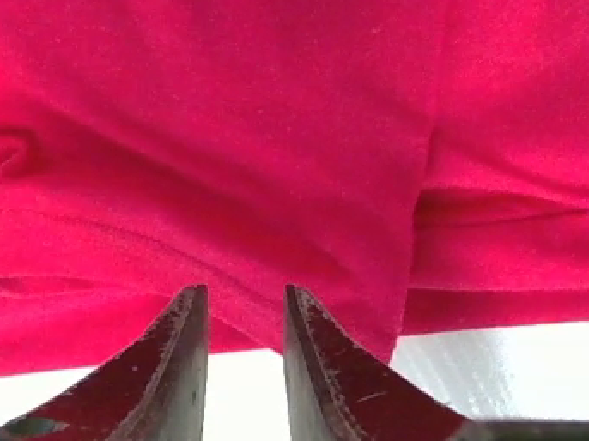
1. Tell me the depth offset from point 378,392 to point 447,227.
~0.095 m.
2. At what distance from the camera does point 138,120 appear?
~0.199 m.
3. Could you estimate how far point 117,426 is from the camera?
~0.074 m.
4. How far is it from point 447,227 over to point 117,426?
~0.127 m.
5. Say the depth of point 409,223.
~0.184 m.
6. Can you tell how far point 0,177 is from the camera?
~0.201 m.
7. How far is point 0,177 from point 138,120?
~0.046 m.
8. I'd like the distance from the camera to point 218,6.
~0.177 m.
